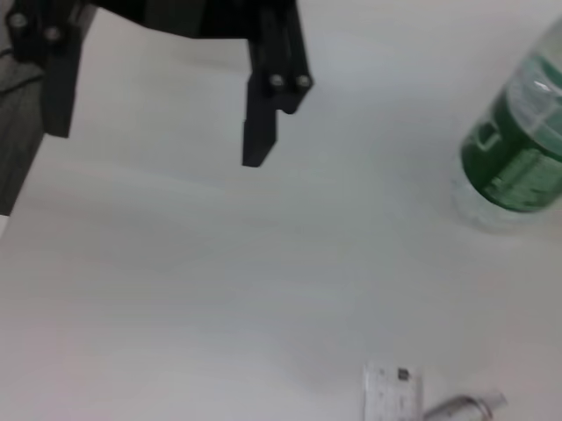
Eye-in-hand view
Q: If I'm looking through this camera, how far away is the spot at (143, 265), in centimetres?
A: Estimated at 27.3 cm.
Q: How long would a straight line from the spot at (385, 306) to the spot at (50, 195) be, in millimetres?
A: Roughly 187 mm.
